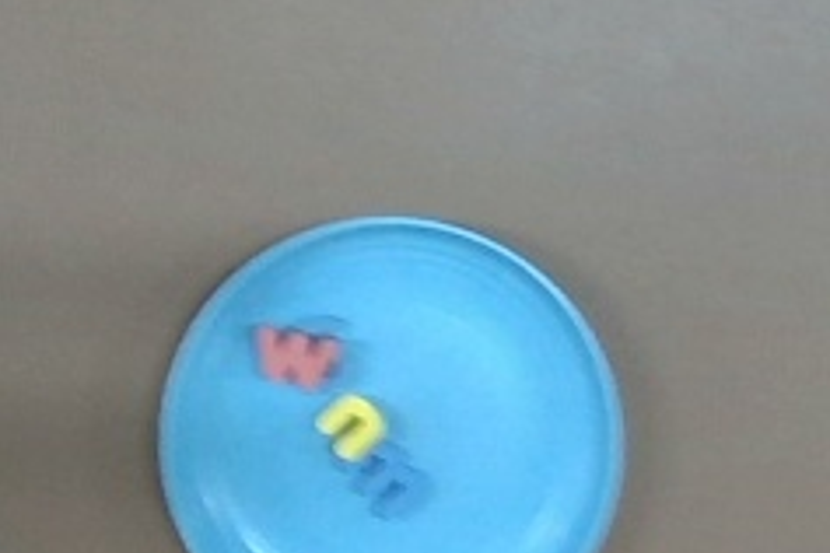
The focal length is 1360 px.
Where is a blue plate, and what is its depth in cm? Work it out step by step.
Location: (390, 407)
Edges: (162, 442), (621, 442)
Size in pixels = 621 - 162 = 459 px
Actual size ≈ 19.8 cm
Depth = focal length * actual size / size in pixels = 1360 * 19.8 / 459 = 58.7 cm
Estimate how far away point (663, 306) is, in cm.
60.3
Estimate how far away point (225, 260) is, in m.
0.602
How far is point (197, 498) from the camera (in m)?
0.589
